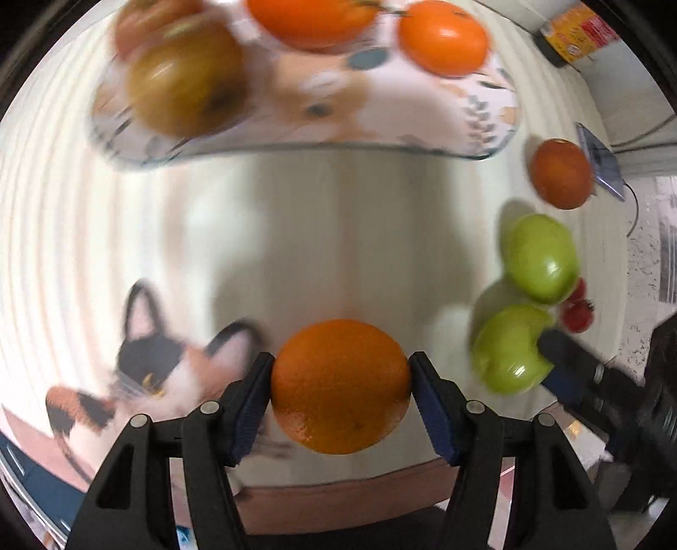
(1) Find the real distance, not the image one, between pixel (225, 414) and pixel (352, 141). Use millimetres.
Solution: Around 129 millimetres
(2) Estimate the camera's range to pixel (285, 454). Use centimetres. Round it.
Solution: Around 14 centimetres
